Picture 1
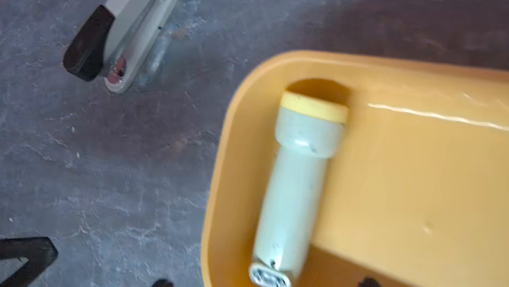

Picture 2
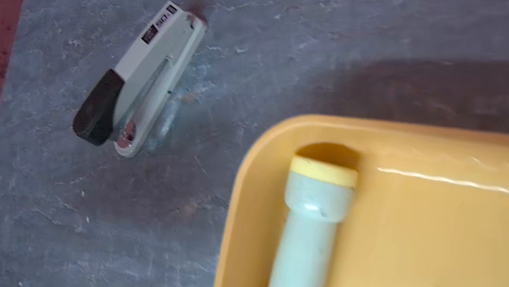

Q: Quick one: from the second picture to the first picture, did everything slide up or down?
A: Up.
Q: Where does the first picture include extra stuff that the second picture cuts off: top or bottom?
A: Bottom.
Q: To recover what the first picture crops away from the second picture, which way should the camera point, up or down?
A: Up.
